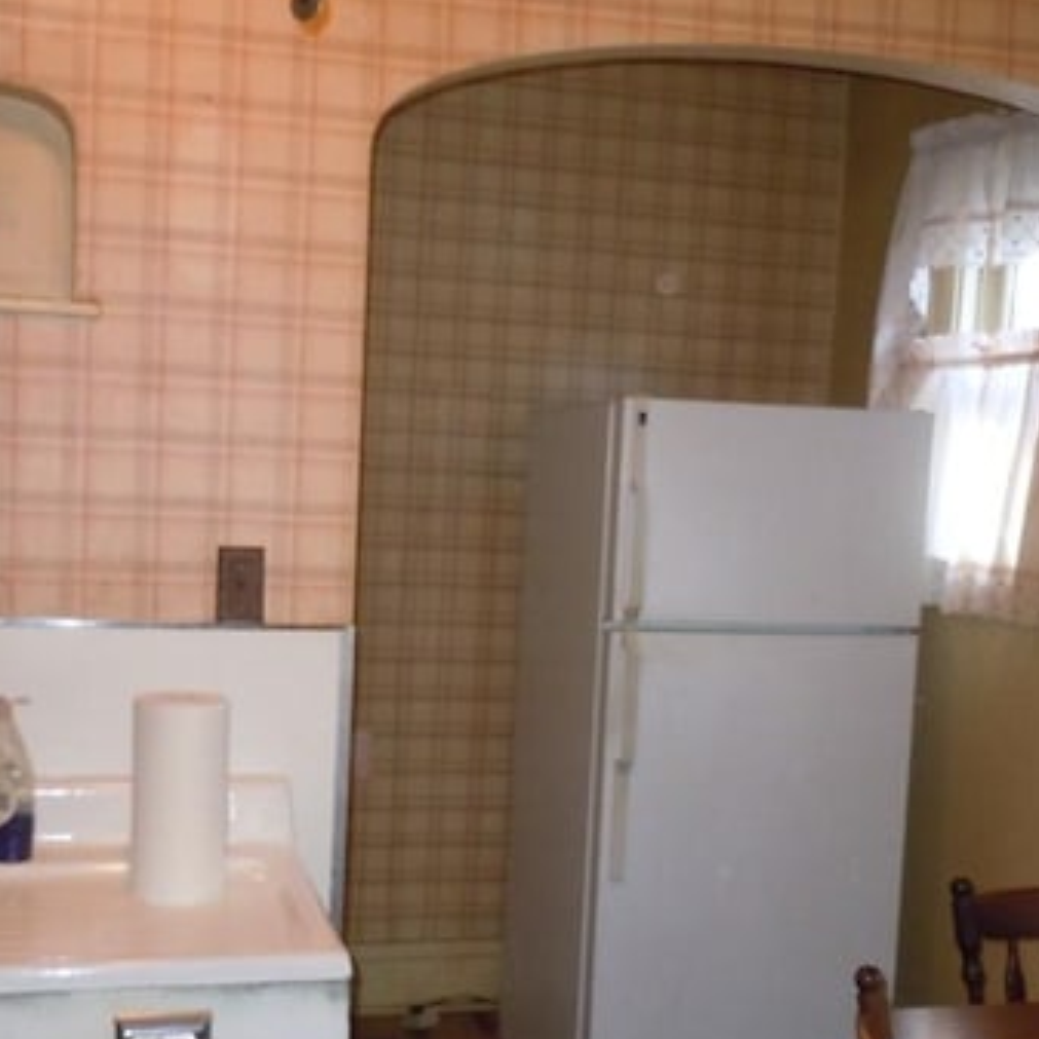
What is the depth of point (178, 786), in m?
2.209
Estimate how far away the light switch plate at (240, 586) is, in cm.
251.4
